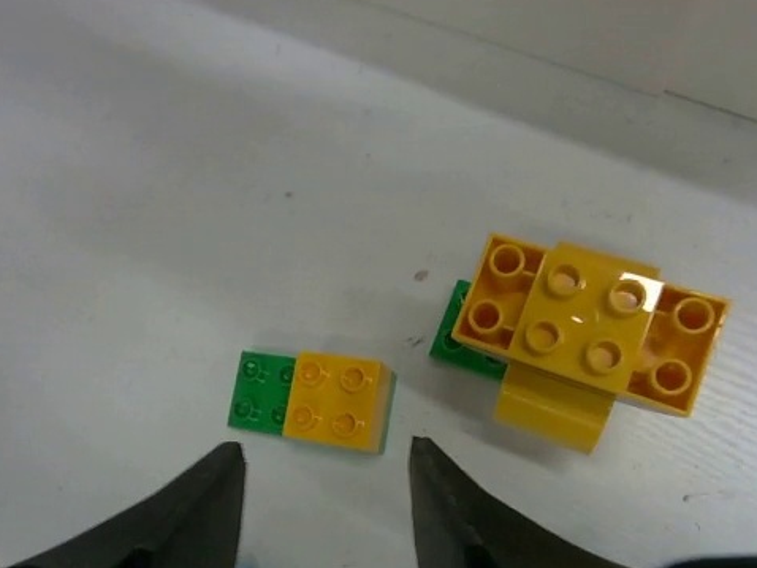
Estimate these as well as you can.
Which way should a virtual pan shift the view, left or right, so that the green brick seen at x=258, y=404 drifts toward the centre?

Left.

If the arm reached for the image centre instead of the green brick seen at x=258, y=404, which way would it be off from the green brick seen at x=258, y=404, right or left?

Right.

